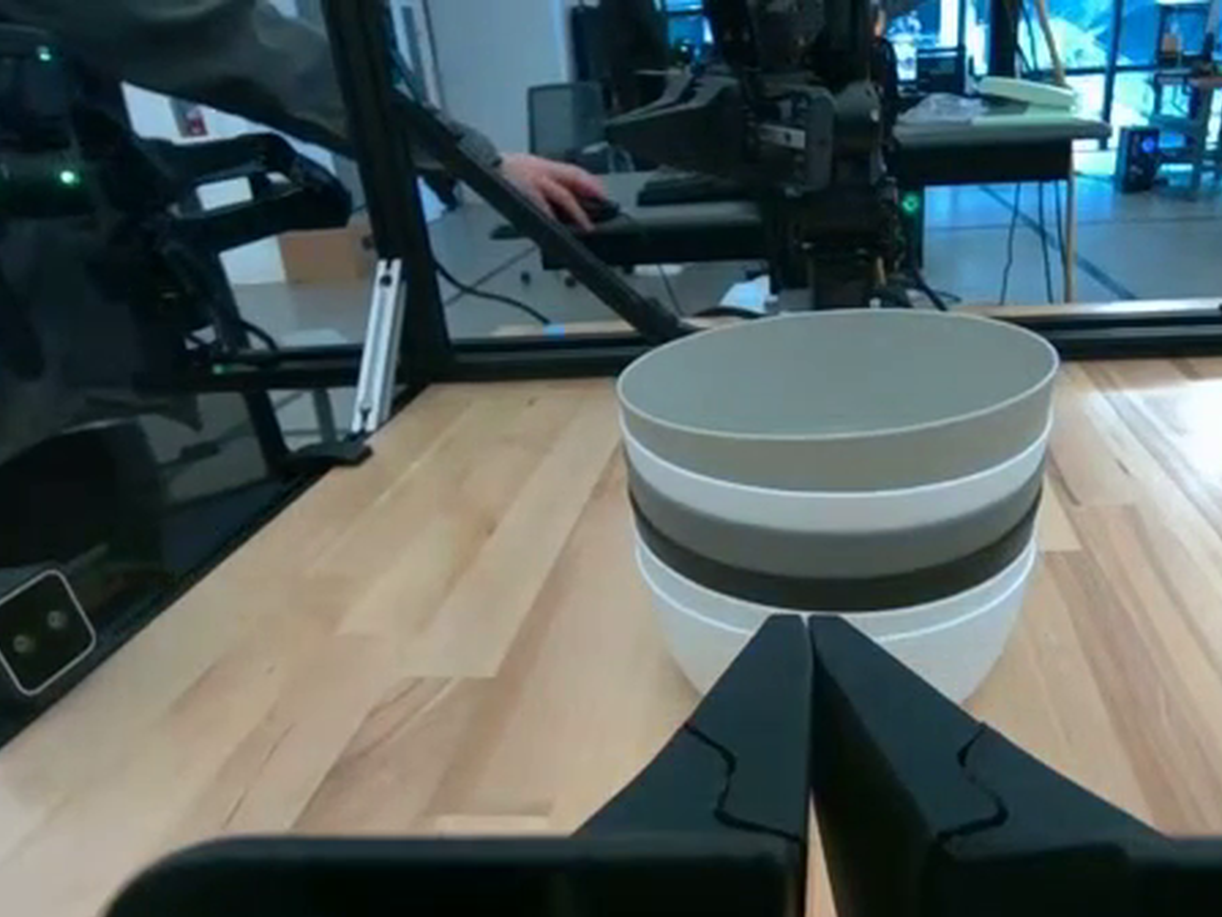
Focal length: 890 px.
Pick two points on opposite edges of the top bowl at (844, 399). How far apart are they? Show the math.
Physical size ≈ 14.7 cm
Edge pixels: (620, 401), (1051, 401)
Size in the image = 1051 - 620 = 431 px
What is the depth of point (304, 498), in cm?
57.1
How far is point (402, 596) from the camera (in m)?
0.450
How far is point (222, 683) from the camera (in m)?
0.391
